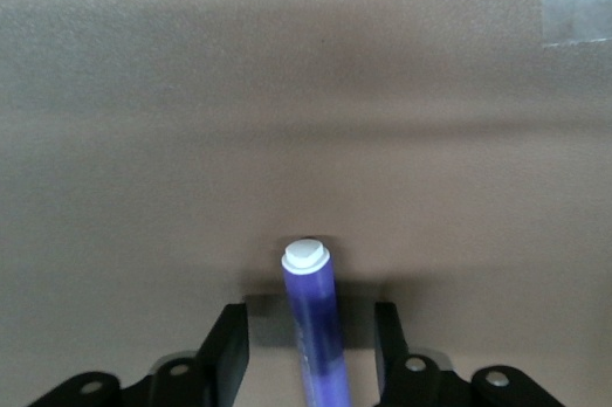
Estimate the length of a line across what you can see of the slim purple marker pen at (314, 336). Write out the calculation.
Actual size ≈ 1.6 cm
Edge pixels: (296, 339), (342, 333)
Apparent size = √((342 − 296)² + (339 − 333)²) = 46 px
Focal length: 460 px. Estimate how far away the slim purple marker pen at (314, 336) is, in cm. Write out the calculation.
Distance from the camera = focal length × actual size ÷ apparent size = 460 × 1.6 ÷ 46 = 16.0 cm
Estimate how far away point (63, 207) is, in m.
0.15
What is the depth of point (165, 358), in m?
0.16
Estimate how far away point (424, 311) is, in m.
0.15
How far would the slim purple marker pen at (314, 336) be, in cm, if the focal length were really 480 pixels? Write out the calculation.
Distance from the camera = focal length × actual size ÷ apparent size = 480 × 1.6 ÷ 46 = 16.7 cm
